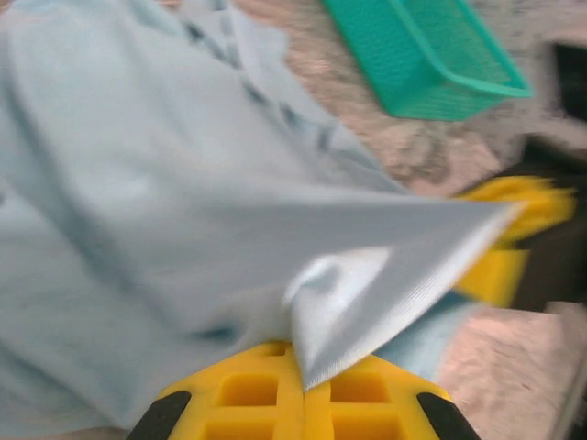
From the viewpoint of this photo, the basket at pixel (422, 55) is 41.6 centimeters away.
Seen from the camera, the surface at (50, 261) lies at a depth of 21.4 centimeters.
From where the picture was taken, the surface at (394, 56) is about 45.8 centimeters away.
